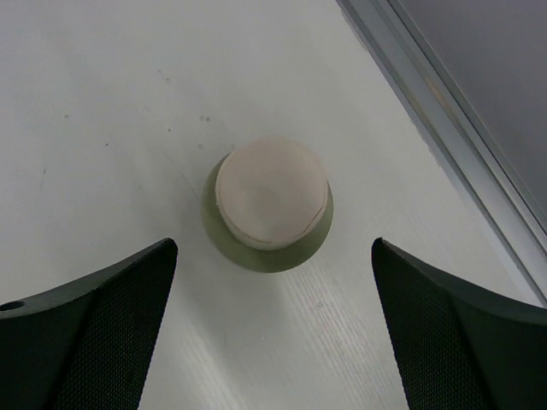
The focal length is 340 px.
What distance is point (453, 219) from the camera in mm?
296

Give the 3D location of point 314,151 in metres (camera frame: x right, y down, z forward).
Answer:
(0.033, -0.050, 0.294)

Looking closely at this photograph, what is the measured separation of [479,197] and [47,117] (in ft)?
1.283

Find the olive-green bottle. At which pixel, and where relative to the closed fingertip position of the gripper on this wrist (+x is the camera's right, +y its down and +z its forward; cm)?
[272, 205], offset (-0.1, -1.8, -1.6)

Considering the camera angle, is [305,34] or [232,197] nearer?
[232,197]

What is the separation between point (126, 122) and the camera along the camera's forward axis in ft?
0.926

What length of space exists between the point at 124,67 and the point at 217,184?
0.221m

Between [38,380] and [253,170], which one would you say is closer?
[38,380]

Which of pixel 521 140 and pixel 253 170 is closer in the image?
pixel 253 170

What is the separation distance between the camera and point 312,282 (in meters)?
0.274

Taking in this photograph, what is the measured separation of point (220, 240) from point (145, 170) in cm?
14.7

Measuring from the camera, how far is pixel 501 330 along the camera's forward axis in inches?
2.58

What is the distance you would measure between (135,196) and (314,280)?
6.39 inches

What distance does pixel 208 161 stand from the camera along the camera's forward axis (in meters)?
0.283

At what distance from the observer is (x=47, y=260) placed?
25.7cm

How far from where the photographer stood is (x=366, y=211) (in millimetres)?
289

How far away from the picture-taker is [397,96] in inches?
12.37

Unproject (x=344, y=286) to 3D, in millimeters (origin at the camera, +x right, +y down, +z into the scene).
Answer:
(55, 65, 276)
